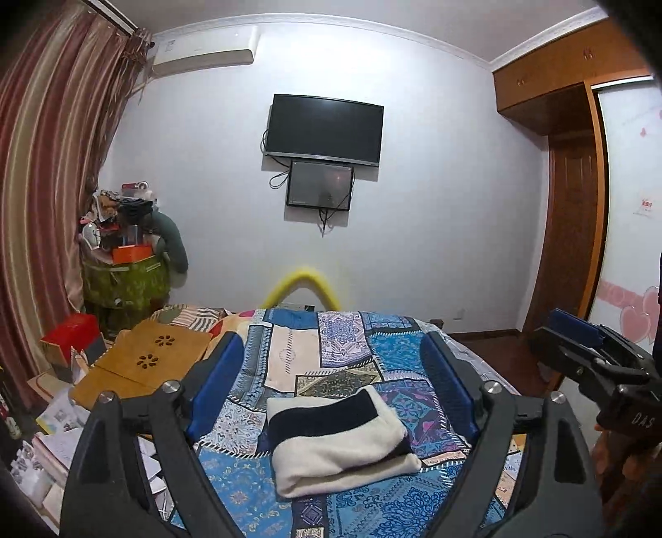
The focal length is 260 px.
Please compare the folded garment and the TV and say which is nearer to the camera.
The folded garment.

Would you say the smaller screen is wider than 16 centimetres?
Yes.

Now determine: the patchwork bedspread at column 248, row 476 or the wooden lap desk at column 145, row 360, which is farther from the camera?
The wooden lap desk.

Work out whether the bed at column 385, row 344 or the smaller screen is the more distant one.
The smaller screen.

